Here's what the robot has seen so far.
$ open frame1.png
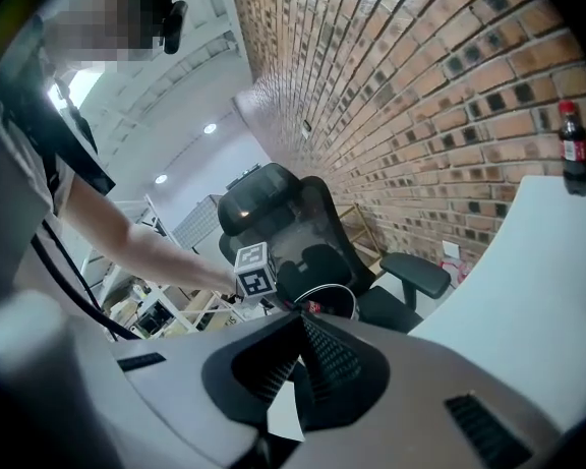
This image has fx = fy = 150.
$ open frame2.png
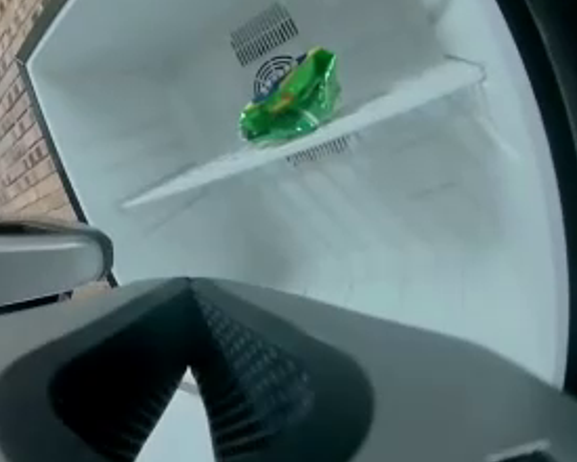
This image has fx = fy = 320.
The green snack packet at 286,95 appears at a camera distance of 22.4 centimetres.
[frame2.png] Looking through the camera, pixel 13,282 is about 11.4 centimetres away.
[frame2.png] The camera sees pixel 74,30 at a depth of 20.4 centimetres.
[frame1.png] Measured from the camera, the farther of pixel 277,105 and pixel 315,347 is pixel 277,105.
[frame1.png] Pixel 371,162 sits 80.8 centimetres from the camera.
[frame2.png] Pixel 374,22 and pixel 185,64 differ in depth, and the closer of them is pixel 374,22.
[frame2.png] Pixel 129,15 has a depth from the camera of 23.0 centimetres.
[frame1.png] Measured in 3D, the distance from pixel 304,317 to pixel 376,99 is 78.9 centimetres.
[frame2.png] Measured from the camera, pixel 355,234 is 42.6 centimetres away.
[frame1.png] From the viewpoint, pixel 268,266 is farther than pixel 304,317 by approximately 17.4 centimetres.
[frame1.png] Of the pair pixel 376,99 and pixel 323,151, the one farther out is pixel 323,151.
